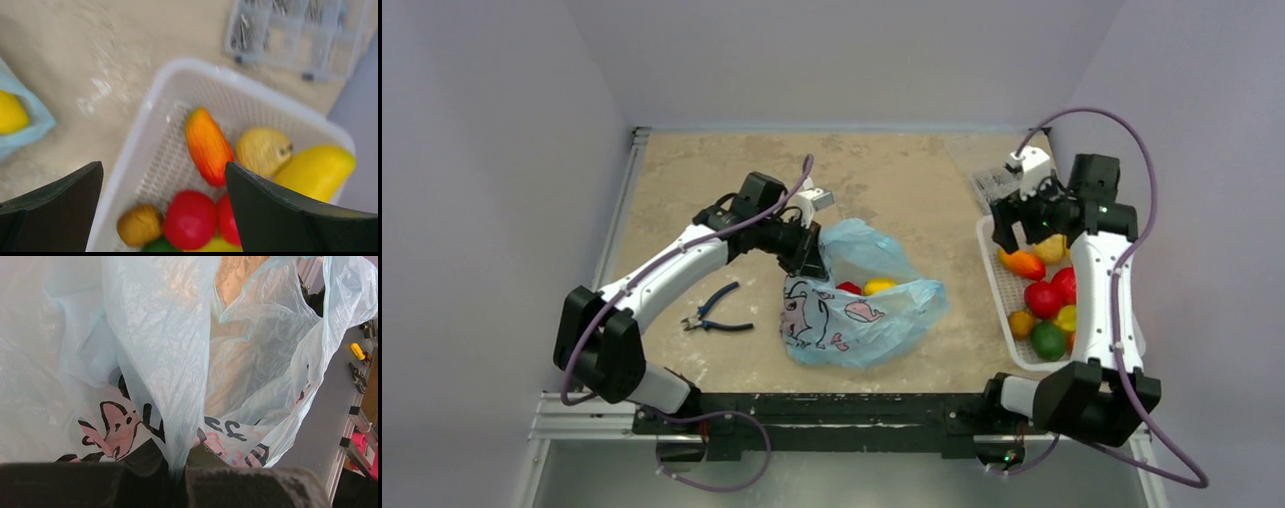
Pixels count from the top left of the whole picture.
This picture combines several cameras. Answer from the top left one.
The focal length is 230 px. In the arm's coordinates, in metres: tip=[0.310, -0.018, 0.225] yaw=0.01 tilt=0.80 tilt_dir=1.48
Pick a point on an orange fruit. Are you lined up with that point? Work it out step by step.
Orange fruit: pixel (209, 145)
Going straight down, the gripper lands at: (151, 143)
Gap right in the image ≈ 0.077 m
Gap up in the image ≈ 0.000 m
Image right, in the arm's axes = (cos(yaw), sin(yaw)) = (cos(0.01), sin(0.01)) = (1.000, 0.010)
Image up, in the arm's axes = (-sin(yaw), cos(yaw)) = (-0.010, 1.000)
Move = gap right * image right + gap up * image up = 0.077 * (1.000, 0.010) + 0.000 * (-0.010, 1.000) = (0.077, 0.001) m
New position = tip + move = (0.310, -0.018) + (0.077, 0.001) = (0.387, -0.017) m
Length of the move = sqrt(0.077^2 + 0.001^2) = 0.077 m
Lined up (within 0.02 m)? 0.077 >= 0.02, so no
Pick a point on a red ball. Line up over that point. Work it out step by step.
Red ball: pixel (190, 218)
Going straight down, the gripper lands at: (151, 143)
Gap right in the image ≈ 0.047 m
Gap up in the image ≈ -0.089 m
Image right, in the arm's axes = (cos(yaw), sin(yaw)) = (cos(0.01), sin(0.01)) = (1.000, 0.010)
Image up, in the arm's axes = (-sin(yaw), cos(yaw)) = (-0.010, 1.000)
Move = gap right * image right + gap up * image up = 0.047 * (1.000, 0.010) + (-0.089) * (-0.010, 1.000) = (0.048, -0.089) m
New position = tip + move = (0.310, -0.018) + (0.048, -0.089) = (0.358, -0.107) m
Length of the move = sqrt(0.048^2 + (-0.089)^2) = 0.101 m
Lined up already (within 0.02 m)? 0.101 >= 0.02, so no
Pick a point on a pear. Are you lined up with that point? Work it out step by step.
Pear: pixel (262, 151)
Going straight down, the gripper lands at: (151, 143)
Gap right in the image ≈ 0.139 m
Gap up in the image ≈ -0.006 m
Image right, in the arm's axes = (cos(yaw), sin(yaw)) = (cos(0.01), sin(0.01)) = (1.000, 0.010)
Image up, in the arm's axes = (-sin(yaw), cos(yaw)) = (-0.010, 1.000)
Move = gap right * image right + gap up * image up = 0.139 * (1.000, 0.010) + (-0.006) * (-0.010, 1.000) = (0.139, -0.005) m
New position = tip + move = (0.310, -0.018) + (0.139, -0.005) = (0.449, -0.023) m
Length of the move = sqrt(0.139^2 + (-0.005)^2) = 0.139 m
Lined up (within 0.02 m)? 0.139 >= 0.02, so no
